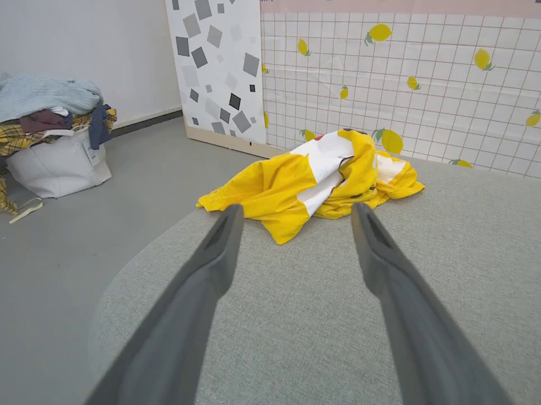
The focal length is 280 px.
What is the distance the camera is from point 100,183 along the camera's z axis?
3.864 feet

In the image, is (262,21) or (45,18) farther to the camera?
(45,18)

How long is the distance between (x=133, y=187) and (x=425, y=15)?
3.994 feet

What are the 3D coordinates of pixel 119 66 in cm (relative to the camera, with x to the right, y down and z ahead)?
(-82.5, -74.4, 149.4)

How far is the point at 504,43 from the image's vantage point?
26.91 inches

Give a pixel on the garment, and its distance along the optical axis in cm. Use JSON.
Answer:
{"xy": [311, 182], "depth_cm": 31.6}

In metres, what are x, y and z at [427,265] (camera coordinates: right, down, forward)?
(0.161, 0.065, 0.272)

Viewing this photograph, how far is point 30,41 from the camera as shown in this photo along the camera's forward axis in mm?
1164

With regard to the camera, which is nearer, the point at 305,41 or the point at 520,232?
the point at 520,232

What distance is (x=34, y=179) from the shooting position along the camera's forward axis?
1.053 metres

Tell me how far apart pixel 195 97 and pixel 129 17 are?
596mm

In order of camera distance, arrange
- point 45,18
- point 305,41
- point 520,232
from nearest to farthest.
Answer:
point 520,232
point 305,41
point 45,18

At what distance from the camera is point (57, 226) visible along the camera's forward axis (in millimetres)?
969

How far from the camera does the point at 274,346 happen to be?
0.231 m

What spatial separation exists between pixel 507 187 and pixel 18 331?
1043 mm

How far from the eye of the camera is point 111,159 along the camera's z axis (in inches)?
55.32

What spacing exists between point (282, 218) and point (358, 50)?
83.6cm

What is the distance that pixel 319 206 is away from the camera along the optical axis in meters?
0.335
